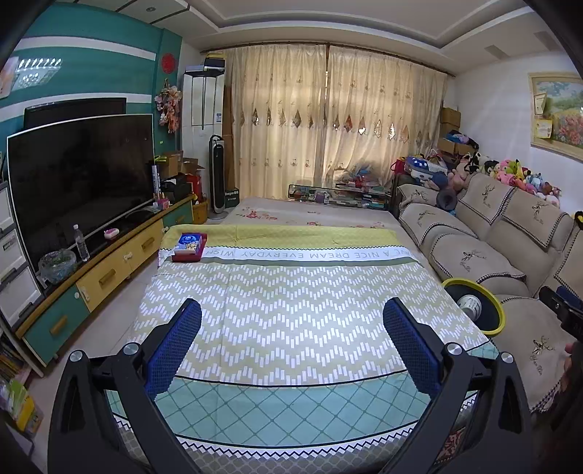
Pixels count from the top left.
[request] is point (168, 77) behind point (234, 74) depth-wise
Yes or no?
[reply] no
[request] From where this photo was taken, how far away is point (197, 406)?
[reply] about 0.20 m
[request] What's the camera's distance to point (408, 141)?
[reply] about 2.49 m
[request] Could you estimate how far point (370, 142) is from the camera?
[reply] about 2.63 m
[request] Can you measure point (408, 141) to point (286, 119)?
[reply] about 1.66 m
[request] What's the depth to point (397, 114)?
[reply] about 2.36 m
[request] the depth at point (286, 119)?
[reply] about 2.64 m
